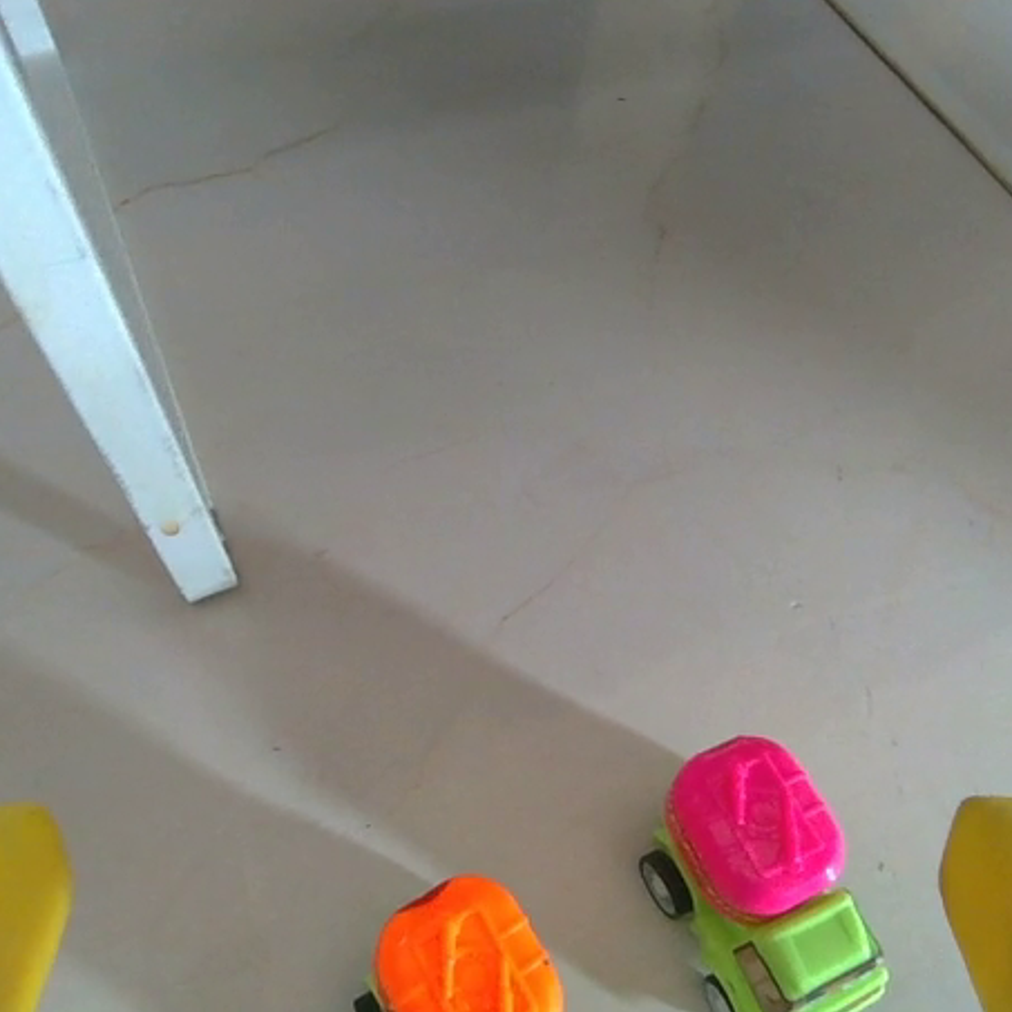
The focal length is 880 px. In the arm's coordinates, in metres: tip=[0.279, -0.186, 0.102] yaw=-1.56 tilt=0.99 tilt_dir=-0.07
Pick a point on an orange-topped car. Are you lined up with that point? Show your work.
Orange-topped car: at (470, 997)
Where the gripper would land if it went straight down: (467, 908)
Error right in the image ~ 0.000 m
Error up in the image ~ -0.013 m
Image right, in the arm's axes = (cos(yaw), sin(yaw)) = (cos(-1.56), sin(-1.56)) = (0.011, -1.000)
Image up, in the arm's axes = (-sin(yaw), cos(yaw)) = (1.000, 0.011)
Move = error right * image right + error up * image up = 0.000 * (0.011, -1.000) + (-0.013) * (1.000, 0.011) = (-0.013, 0.000) m
New position = tip + move = (0.279, -0.186) + (-0.013, 0.000) = (0.266, -0.186) m
Distance to move = sqrt((-0.013)**2 + 0.000**2) = 0.013 m
Lined up (within 0.02 m)? 0.013 < 0.02, so yes
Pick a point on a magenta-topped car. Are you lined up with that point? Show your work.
Magenta-topped car: at (756, 845)
Where the gripper would land if it went straight down: (467, 908)
Error right in the image ~ 0.048 m
Error up in the image ~ 0.009 m
Image right, in the arm's axes = (cos(yaw), sin(yaw)) = (cos(-1.56), sin(-1.56)) = (0.011, -1.000)
Image up, in the arm's axes = (-sin(yaw), cos(yaw)) = (1.000, 0.011)
Move = error right * image right + error up * image up = 0.048 * (0.011, -1.000) + 0.009 * (1.000, 0.011) = (0.010, -0.048) m
New position = tip + move = (0.279, -0.186) + (0.010, -0.048) = (0.289, -0.234) m
Distance to move = sqrt(0.010**2 + (-0.048)**2) = 0.049 m
Lined up (within 0.02 m)? 0.049 >= 0.02, so no
